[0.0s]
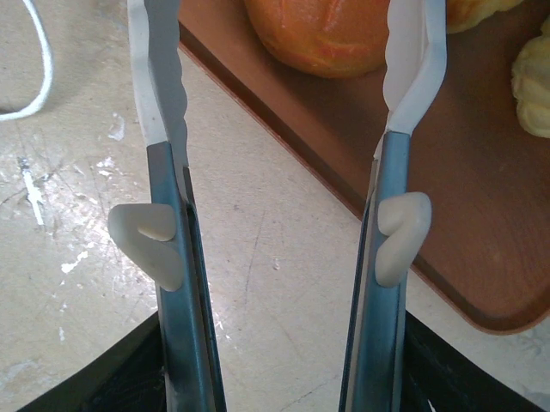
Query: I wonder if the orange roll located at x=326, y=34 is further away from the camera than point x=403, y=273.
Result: yes
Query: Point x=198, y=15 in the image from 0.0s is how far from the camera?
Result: 17.3 cm
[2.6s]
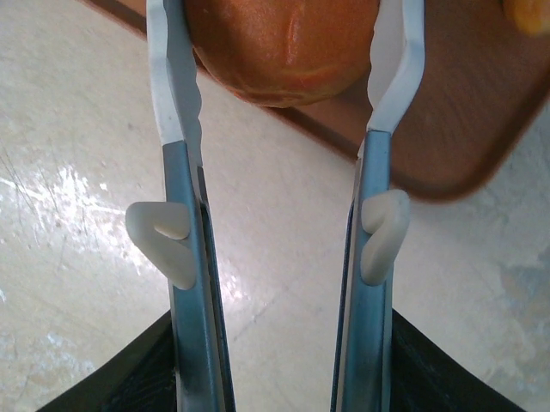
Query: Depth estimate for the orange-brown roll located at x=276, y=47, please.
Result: 11.1 cm
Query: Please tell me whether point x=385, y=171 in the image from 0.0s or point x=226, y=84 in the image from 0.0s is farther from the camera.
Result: point x=226, y=84 in the image from 0.0s
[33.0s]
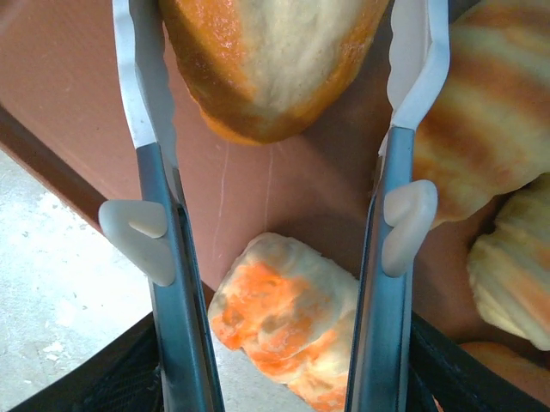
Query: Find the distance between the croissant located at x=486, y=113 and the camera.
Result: 12.7 cm
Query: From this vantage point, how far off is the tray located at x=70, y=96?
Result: 15.9 cm
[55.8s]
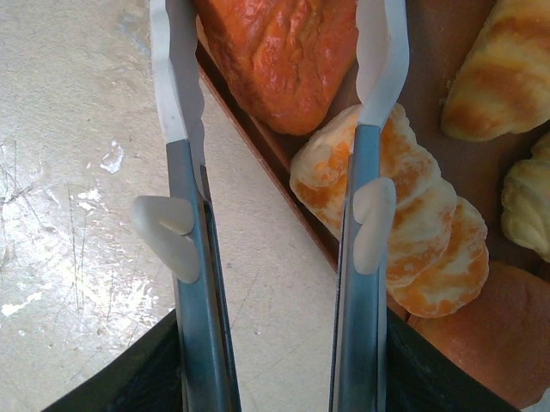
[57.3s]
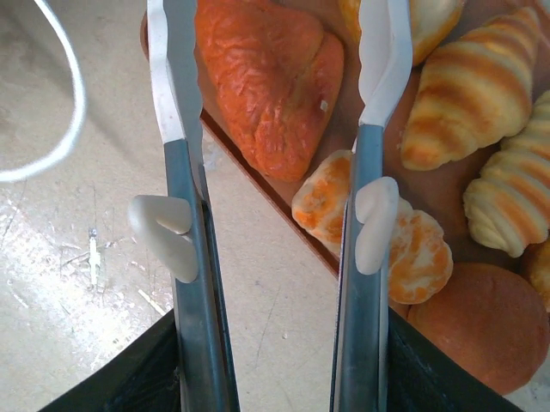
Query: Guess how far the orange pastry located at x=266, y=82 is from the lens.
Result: 20.4 cm
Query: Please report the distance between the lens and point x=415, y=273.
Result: 21.1 cm
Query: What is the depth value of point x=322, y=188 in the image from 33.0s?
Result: 17.2 cm
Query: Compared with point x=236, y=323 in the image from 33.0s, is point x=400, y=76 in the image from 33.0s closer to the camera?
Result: yes
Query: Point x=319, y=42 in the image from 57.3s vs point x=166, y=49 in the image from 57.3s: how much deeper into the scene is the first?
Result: 12.3 cm
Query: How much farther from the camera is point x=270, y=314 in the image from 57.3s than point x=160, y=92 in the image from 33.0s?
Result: 14.2 cm
